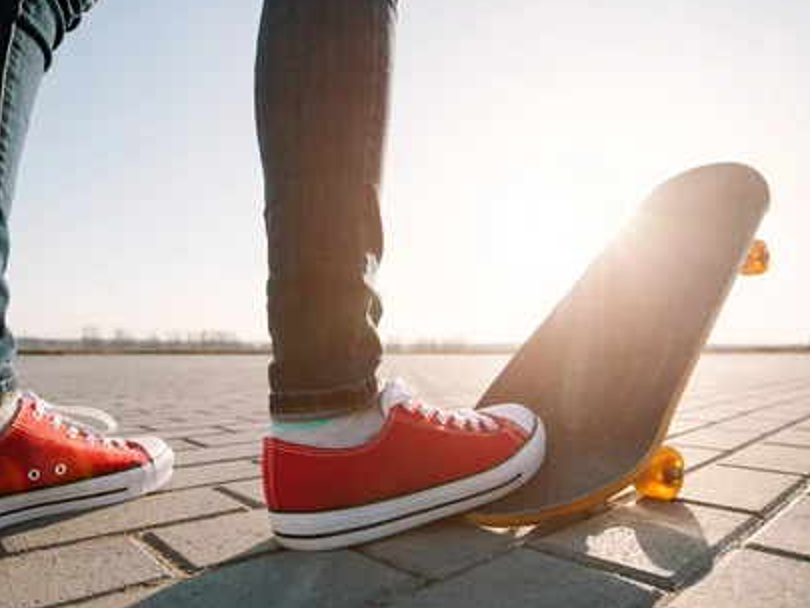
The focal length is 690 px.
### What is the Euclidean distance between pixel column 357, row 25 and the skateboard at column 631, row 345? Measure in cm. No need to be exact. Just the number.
42

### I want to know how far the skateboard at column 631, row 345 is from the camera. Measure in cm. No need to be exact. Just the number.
70

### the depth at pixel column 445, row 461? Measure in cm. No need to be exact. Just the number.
57

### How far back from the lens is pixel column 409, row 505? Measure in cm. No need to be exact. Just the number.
55

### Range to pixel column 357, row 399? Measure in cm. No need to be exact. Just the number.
55

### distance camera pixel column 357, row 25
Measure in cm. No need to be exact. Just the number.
52

